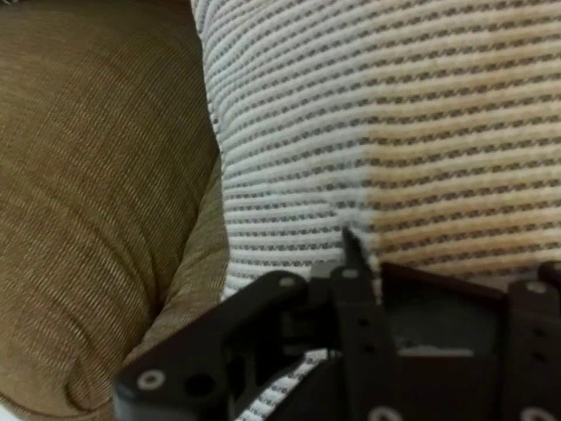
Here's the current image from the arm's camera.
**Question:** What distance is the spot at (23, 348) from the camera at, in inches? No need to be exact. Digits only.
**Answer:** 15

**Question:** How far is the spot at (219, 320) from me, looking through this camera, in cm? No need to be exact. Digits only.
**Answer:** 10

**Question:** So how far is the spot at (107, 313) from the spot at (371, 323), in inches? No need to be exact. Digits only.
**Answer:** 14

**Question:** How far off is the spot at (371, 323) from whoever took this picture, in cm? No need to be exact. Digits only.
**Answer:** 9

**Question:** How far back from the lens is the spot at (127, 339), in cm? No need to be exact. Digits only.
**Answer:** 41

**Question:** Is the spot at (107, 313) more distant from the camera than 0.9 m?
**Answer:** no

